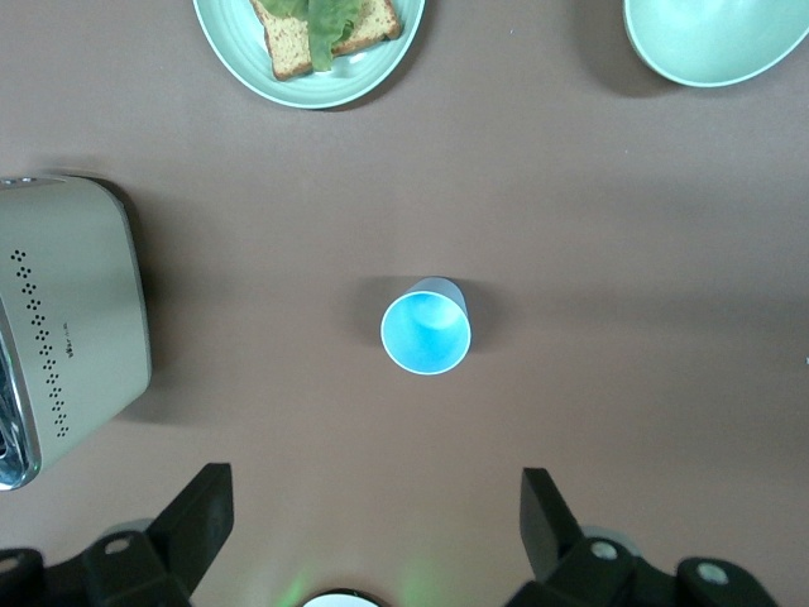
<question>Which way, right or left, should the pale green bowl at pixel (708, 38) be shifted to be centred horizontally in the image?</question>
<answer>Left</answer>
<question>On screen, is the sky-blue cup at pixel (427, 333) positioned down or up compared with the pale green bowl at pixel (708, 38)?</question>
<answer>Down</answer>
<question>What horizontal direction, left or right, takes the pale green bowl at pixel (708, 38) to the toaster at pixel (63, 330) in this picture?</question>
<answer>Left</answer>
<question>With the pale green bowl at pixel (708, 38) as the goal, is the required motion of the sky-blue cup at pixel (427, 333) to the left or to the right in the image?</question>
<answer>Right</answer>
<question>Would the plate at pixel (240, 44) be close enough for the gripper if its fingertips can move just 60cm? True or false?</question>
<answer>True</answer>
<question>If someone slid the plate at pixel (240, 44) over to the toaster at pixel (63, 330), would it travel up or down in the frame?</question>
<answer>Down</answer>
